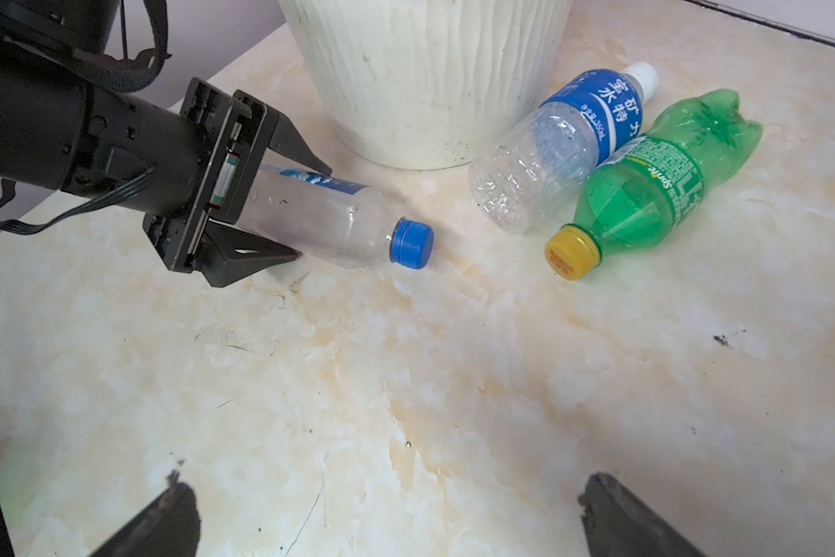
### Could you tell me the side and height adjustment to line the gripper up with the blue-labelled bottle at pixel column 563, row 142? [centimetres] Tell me briefly.
Just 12.0 cm right and 3.9 cm up.

### Lateral offset, tool tip to the green bottle at pixel column 655, row 179? [centimetres] Reply in plain English.
Roughly 16.5 cm right for the green bottle at pixel column 655, row 179.

### What distance along the pointing axis separates the jaws from the blue-labelled bottle at pixel column 563, row 142? [centimetres] Tell me briefly.
21.2 cm more.

### With 10 cm more along my pointing direction, would I still be short of the bin at pixel column 421, row 57?
yes

### How much up or down, in gripper terms, separates the jaws' aim from the green bottle at pixel column 655, row 179? [centimetres] Tell me briefly.
Roughly 2.5 cm up.

### fingertips to the green bottle at pixel column 655, row 179, forward component along the gripper's pointing direction only? [centimetres] Tell me briefly.
Roughly 17.7 cm ahead of the tips.

### Left/right offset of the bin at pixel column 421, row 57 with respect to the end effector? [centimetres] Tell me briefly.
Best guess: 2.4 cm right.

